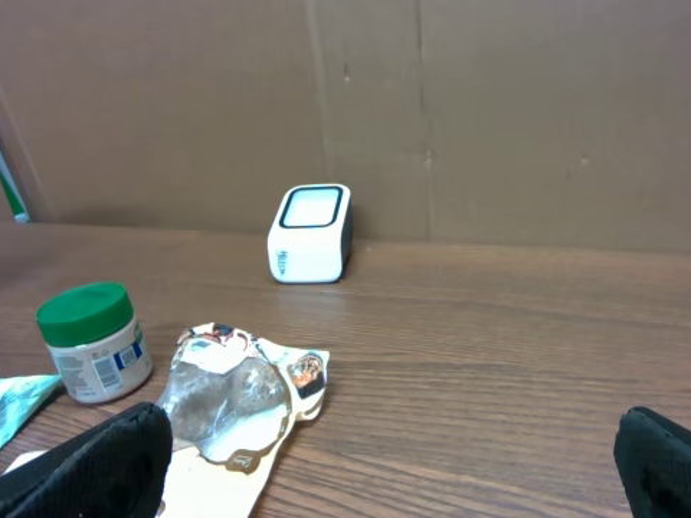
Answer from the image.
Suppose you drive the end effector forward by 20in. Would you still come up short of the green cap? Return a boolean.
false
right shift needed to reach the green cap? Return a boolean.
false
